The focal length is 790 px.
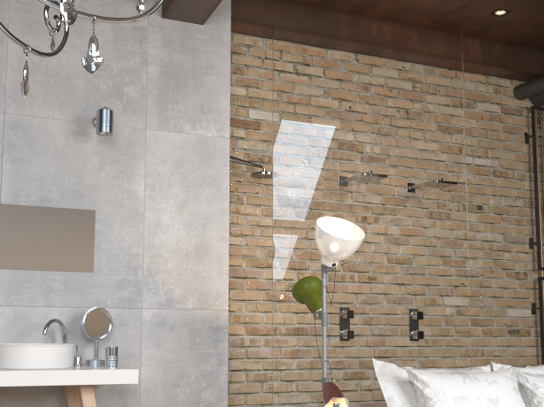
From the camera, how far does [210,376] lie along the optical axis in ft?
16.1

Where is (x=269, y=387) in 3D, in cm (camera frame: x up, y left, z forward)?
(-130, 2, 553)

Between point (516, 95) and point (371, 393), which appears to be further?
point (516, 95)

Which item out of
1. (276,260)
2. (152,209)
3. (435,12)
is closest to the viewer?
(276,260)

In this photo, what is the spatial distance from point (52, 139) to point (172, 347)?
4.80ft

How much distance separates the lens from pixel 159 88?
502cm

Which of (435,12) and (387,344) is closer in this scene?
(387,344)

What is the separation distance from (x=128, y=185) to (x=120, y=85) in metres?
0.64

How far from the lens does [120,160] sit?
15.9 ft

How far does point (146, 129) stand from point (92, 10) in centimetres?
81

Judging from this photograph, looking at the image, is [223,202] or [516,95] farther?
[516,95]

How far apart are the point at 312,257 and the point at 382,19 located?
64.0 inches

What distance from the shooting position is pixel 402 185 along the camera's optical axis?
4979 mm

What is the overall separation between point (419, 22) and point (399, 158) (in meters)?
0.94

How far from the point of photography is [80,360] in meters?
4.38

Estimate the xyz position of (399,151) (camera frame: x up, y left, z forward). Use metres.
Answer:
(0.32, -0.80, 5.00)

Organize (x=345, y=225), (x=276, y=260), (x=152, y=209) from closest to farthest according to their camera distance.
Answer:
1. (x=345, y=225)
2. (x=276, y=260)
3. (x=152, y=209)

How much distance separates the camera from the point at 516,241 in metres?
5.33

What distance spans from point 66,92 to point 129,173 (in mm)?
621

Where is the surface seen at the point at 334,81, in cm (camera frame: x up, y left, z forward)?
(74, -38, 486)

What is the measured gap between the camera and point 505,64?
550 cm

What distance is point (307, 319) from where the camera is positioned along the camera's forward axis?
4548 millimetres

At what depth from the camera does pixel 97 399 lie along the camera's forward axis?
4564 mm
